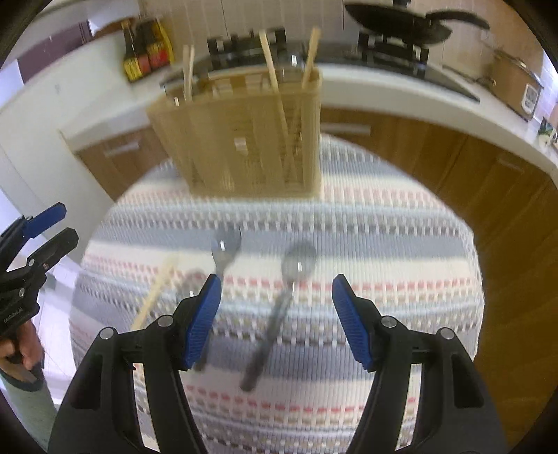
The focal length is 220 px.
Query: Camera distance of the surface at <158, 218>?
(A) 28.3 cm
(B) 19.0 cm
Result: (A) 28.3 cm
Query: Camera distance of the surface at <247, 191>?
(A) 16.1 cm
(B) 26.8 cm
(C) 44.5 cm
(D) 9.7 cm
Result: (B) 26.8 cm
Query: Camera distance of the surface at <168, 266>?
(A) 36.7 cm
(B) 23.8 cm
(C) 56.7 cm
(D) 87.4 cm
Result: (B) 23.8 cm
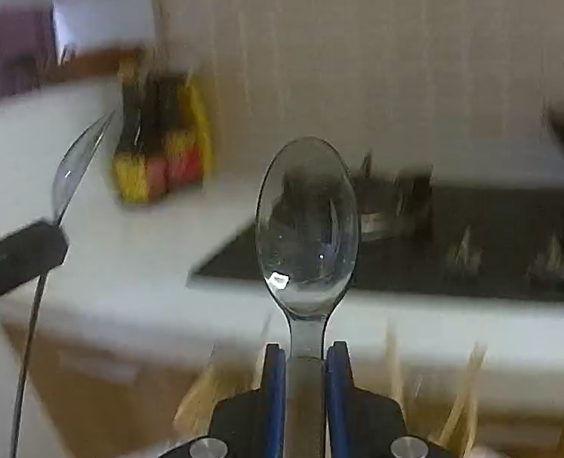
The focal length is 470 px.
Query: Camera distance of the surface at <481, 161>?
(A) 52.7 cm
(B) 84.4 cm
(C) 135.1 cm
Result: (B) 84.4 cm
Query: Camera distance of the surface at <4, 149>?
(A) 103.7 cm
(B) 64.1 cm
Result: (B) 64.1 cm
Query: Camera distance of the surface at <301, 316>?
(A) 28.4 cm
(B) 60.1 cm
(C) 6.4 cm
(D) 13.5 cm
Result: (D) 13.5 cm
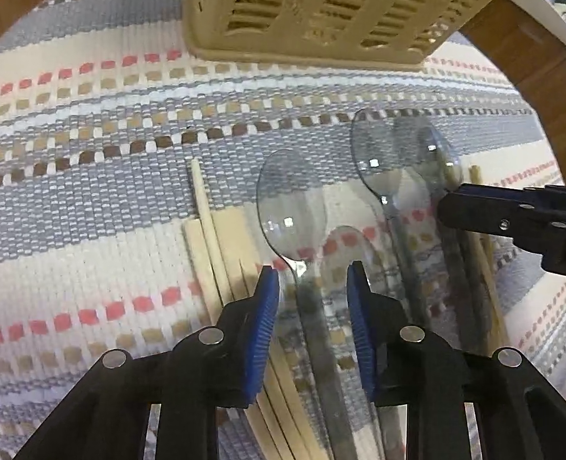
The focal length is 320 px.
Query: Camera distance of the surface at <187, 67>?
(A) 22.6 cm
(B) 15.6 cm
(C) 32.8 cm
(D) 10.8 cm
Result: (B) 15.6 cm
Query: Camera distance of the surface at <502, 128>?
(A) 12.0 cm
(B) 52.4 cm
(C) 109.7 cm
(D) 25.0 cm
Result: (D) 25.0 cm
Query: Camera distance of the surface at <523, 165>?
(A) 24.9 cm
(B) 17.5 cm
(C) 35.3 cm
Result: (A) 24.9 cm
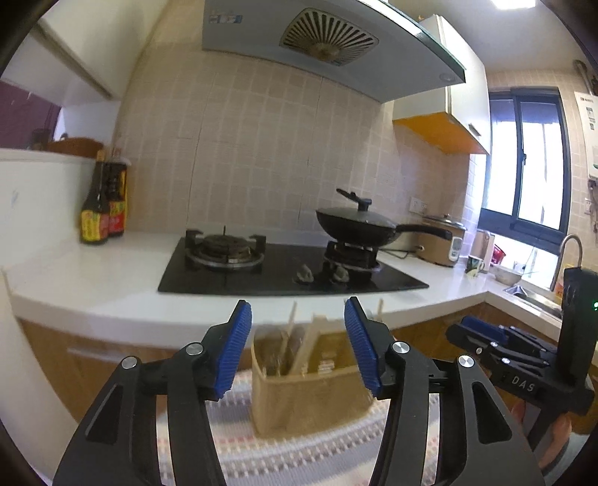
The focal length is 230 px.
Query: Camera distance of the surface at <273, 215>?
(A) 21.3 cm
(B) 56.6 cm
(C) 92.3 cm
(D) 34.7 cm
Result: (C) 92.3 cm
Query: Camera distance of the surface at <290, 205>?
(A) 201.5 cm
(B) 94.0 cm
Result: (B) 94.0 cm
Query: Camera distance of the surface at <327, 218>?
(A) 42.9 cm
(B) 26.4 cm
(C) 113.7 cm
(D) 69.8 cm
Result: (D) 69.8 cm
